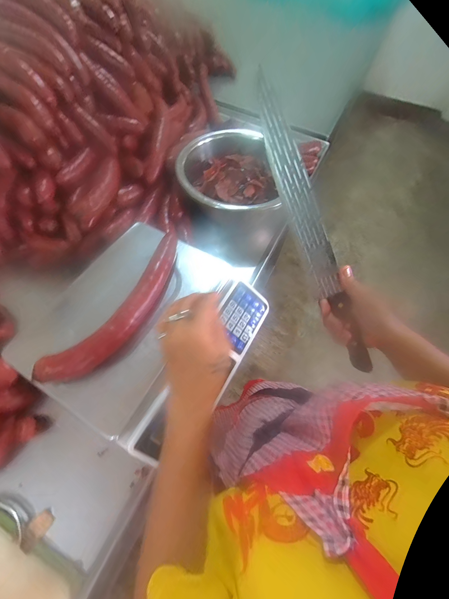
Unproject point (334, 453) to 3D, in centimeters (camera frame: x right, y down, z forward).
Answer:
(9.9, 13.7, 21.5)

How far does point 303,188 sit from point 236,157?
349mm

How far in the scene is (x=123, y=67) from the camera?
546mm

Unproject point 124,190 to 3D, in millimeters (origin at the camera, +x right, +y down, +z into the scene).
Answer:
(-219, -239, 528)

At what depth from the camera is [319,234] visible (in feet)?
1.06

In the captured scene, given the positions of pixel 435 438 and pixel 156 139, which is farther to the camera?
pixel 156 139

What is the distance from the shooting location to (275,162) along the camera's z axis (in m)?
0.30

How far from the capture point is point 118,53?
566 mm

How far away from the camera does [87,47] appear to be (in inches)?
20.87

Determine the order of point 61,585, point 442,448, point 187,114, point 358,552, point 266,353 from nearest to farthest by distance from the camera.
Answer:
point 358,552 → point 442,448 → point 61,585 → point 187,114 → point 266,353

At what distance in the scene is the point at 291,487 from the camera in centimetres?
20.2

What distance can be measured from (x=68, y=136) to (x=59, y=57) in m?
0.13

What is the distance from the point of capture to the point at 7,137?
1.431ft

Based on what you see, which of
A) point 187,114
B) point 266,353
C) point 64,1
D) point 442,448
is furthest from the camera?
point 266,353

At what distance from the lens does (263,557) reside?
0.16m

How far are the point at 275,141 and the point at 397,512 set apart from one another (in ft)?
1.20

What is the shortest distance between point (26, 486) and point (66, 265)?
39.0 cm

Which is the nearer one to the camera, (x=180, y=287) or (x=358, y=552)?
(x=358, y=552)

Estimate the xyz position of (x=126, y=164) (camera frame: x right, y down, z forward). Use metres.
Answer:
(-0.219, -0.302, 0.537)

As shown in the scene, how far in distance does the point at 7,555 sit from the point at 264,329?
1.25 metres

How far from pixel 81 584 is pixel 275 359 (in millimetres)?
1129

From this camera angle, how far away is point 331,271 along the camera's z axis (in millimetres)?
334
